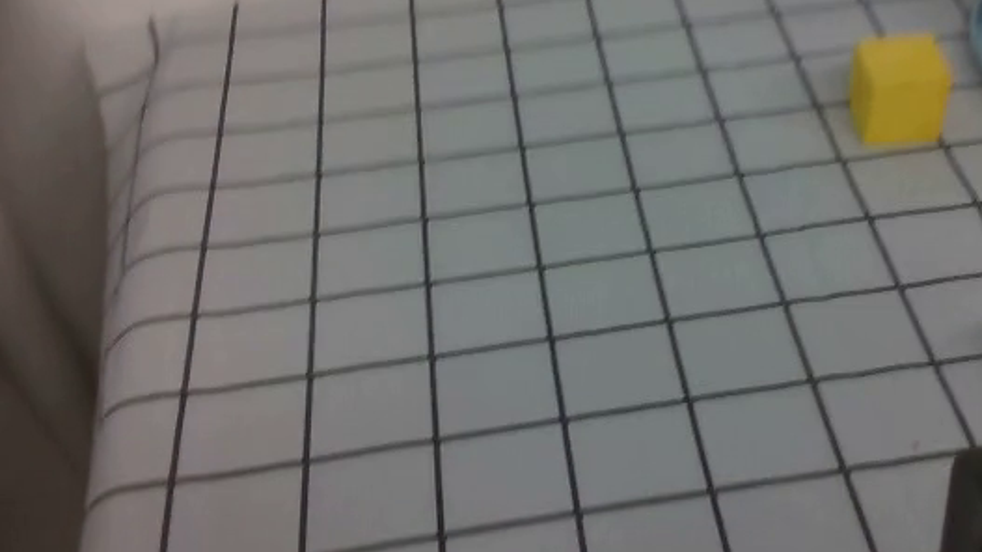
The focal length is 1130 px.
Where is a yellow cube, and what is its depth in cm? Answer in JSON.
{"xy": [900, 81], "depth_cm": 52.5}
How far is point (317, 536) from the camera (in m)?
0.413
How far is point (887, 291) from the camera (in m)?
0.484
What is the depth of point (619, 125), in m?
0.572
